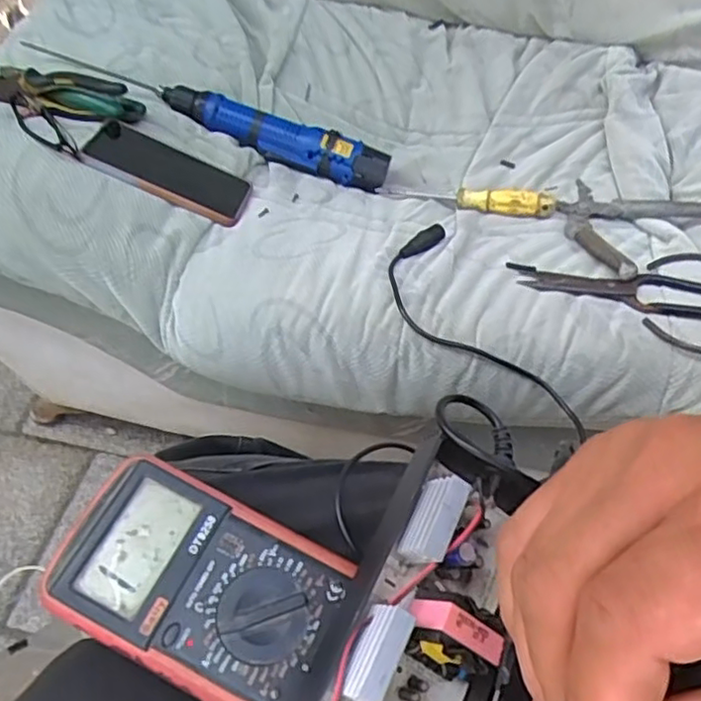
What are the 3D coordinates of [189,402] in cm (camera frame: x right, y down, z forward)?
(-19.0, 6.2, 77.7)

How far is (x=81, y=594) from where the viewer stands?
0.315 metres

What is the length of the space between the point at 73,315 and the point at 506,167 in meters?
0.509

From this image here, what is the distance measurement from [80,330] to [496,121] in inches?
21.64

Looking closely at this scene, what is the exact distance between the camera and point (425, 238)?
2.182 ft

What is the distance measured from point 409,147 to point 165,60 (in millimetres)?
305

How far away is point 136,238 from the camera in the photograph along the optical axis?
62.2 centimetres

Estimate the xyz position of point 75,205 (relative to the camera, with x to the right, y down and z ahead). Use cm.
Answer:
(-25.4, -13.4, 60.8)

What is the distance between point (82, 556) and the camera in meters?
0.324

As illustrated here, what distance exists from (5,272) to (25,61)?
0.937ft

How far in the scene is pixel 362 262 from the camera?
0.641 meters

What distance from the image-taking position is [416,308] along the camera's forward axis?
1.958 feet

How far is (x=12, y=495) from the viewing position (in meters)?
0.881

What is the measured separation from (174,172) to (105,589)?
49.4cm

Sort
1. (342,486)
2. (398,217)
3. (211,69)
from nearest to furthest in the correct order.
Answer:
(342,486) < (398,217) < (211,69)

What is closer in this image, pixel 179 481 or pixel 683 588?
pixel 683 588

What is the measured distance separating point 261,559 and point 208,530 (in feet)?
0.103

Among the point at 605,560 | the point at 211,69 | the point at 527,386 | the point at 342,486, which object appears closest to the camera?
the point at 605,560

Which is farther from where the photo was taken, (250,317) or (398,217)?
(398,217)

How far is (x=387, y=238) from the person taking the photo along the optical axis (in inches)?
26.55

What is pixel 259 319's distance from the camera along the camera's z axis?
0.602 m

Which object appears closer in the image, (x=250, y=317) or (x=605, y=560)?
(x=605, y=560)

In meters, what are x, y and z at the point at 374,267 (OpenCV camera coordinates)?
(0.023, -0.080, 0.636)
